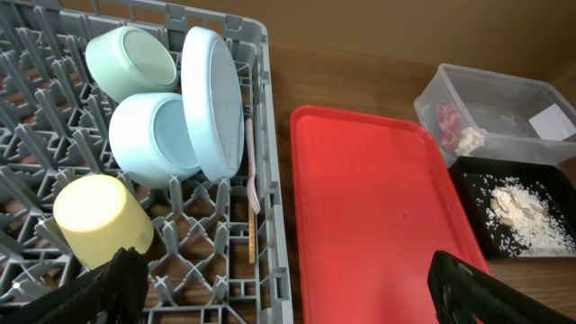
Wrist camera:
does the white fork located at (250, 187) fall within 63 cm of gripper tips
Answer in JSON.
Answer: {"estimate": true}
